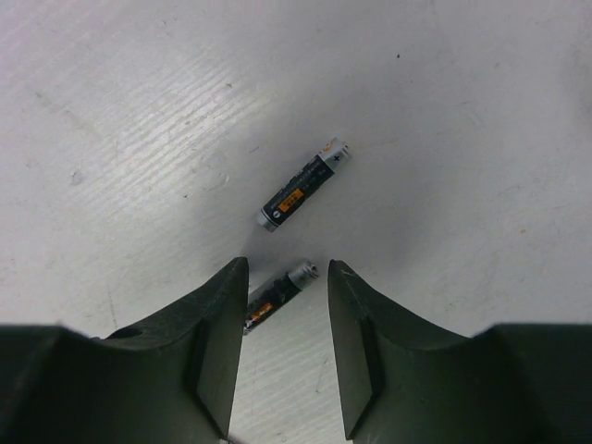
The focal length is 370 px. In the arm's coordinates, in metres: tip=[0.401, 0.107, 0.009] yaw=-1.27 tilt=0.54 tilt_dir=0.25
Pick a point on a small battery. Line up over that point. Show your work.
Small battery: pixel (324, 166)
Spot straight below the gripper: (286, 264)
Offset right in the picture: about 0.013 m
Offset up in the picture: about 0.043 m
Picture right, in the arm's axes = (cos(yaw), sin(yaw)) = (cos(-1.27), sin(-1.27)) = (0.296, -0.955)
Picture up, in the arm's axes = (-sin(yaw), cos(yaw)) = (0.955, 0.296)
Move = offset right * picture right + offset up * picture up = 0.013 * (0.296, -0.955) + 0.043 * (0.955, 0.296) = (0.045, 0.000) m
Target = tip + move = (0.401, 0.107) + (0.045, 0.000) = (0.446, 0.107) m
Length of the move = sqrt(0.045^2 + 0.000^2) = 0.045 m
Lined up already (within 0.02 m)? 0.045 >= 0.02, so no
